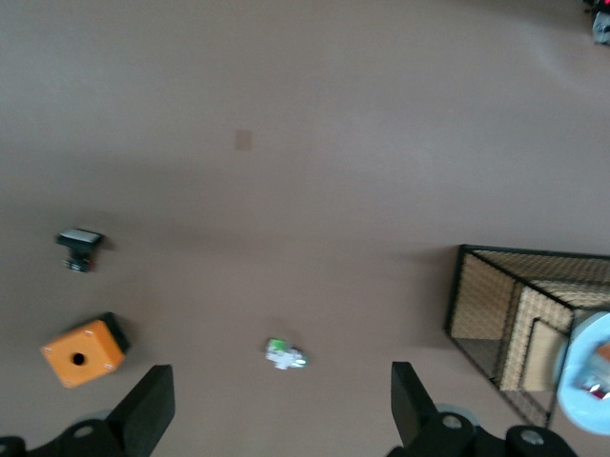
camera to the basket at (x=497, y=314) distance pls

52.1 centimeters.

Find the real distance, not the image one, between the orange box at (x=83, y=349) and the plate at (x=579, y=365).

67.8 centimeters.

Can you tell if the white-green module at (x=287, y=354) is more than 30 centimeters away from the camera?

Yes.

How long would a straight line from the white-green module at (x=287, y=354) to the basket at (x=497, y=314) be?

31.9 centimeters.

